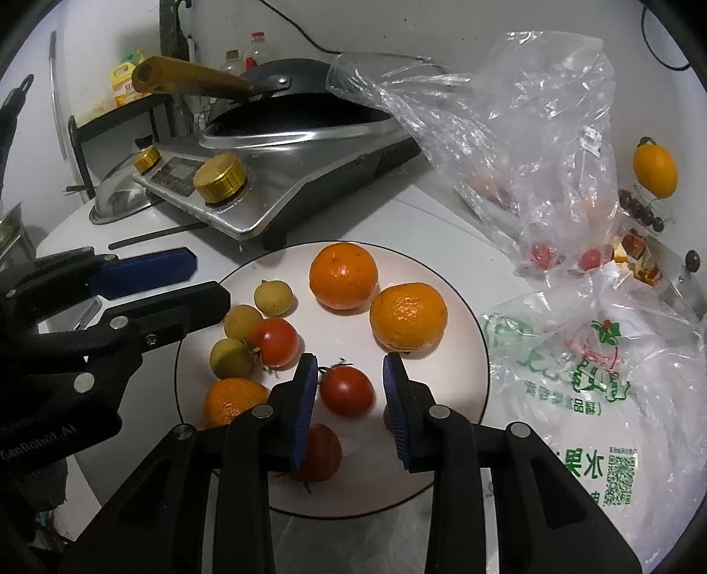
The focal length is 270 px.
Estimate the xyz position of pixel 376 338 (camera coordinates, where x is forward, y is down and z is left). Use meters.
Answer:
(0.171, 0.032, -0.017)

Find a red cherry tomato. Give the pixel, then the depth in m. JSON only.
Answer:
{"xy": [347, 391], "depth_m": 0.125}

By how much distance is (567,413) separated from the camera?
0.13 metres

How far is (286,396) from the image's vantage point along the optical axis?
0.287 feet

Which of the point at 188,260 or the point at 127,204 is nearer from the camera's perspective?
the point at 188,260

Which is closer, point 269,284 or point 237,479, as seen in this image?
point 237,479

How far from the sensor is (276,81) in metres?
0.28

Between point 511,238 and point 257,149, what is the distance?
27.2 centimetres

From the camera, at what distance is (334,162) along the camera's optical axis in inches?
7.71

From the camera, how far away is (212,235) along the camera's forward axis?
0.27 metres

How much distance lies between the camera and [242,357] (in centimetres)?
14.0

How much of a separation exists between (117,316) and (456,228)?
29.6 centimetres

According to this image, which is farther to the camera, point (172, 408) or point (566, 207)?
point (566, 207)

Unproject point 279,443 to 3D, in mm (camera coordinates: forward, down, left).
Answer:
(69, 45, 20)

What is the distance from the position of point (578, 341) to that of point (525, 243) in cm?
11.9

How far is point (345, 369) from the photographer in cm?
13.3

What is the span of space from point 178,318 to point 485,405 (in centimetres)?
13.8

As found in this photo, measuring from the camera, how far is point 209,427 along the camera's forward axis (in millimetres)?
103
